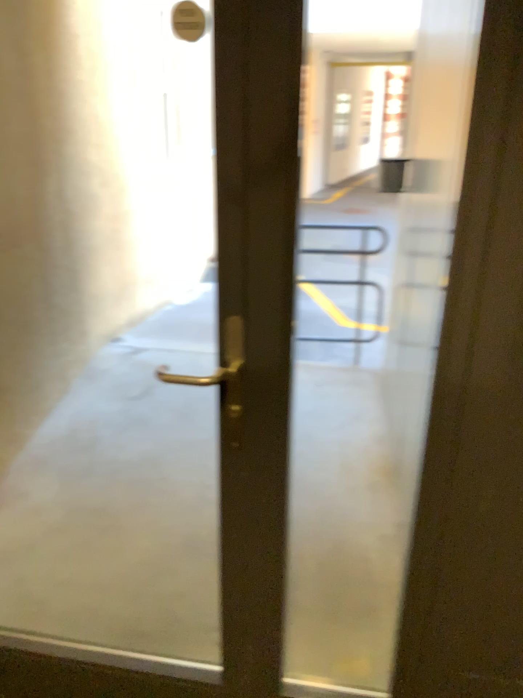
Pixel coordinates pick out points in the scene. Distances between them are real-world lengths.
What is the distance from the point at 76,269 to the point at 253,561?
2.68 meters

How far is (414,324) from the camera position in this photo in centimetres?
199

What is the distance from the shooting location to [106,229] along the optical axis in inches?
149

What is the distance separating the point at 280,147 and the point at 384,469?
198 centimetres

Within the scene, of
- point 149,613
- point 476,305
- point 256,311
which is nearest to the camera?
point 476,305

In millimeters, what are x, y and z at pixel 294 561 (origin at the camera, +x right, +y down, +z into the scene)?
(124, 804, 2148)

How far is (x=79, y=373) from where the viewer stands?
3566 millimetres

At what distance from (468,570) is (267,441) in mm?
492

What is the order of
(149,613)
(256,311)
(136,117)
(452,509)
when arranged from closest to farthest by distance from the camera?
1. (256,311)
2. (452,509)
3. (149,613)
4. (136,117)

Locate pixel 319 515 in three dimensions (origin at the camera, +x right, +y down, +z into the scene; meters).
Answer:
(0.24, 0.71, 2.41)

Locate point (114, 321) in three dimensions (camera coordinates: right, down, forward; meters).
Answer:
(-0.97, -0.13, 3.91)

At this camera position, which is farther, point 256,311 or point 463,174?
point 256,311

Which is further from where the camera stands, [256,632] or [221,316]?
[256,632]

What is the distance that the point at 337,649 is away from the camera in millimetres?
1733

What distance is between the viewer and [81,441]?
2.86 meters

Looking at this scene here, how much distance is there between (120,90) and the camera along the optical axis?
3.27 m

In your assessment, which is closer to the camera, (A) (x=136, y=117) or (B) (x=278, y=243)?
(B) (x=278, y=243)

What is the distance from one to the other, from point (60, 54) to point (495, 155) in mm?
3148

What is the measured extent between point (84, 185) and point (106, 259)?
0.47 metres

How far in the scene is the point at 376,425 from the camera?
281 cm

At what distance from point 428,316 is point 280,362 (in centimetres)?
95

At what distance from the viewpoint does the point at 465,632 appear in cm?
127

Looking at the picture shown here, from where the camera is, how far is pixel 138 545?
2.19 metres
